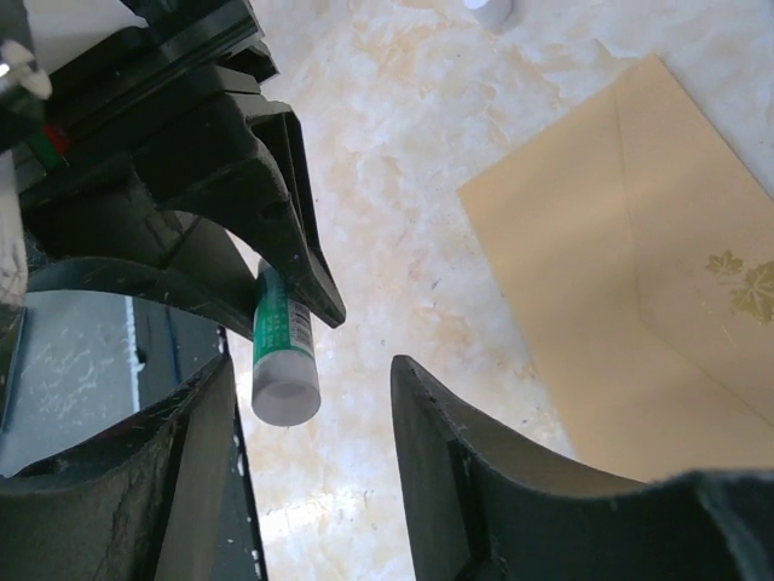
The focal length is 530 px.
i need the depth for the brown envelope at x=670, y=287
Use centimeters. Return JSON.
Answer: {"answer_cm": 21.6}
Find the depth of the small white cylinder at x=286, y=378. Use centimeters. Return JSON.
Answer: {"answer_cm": 14.4}
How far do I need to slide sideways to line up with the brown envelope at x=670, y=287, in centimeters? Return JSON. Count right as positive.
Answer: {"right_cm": 14.7}
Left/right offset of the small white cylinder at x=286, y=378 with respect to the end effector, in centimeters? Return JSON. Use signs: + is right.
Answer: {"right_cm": -0.7}
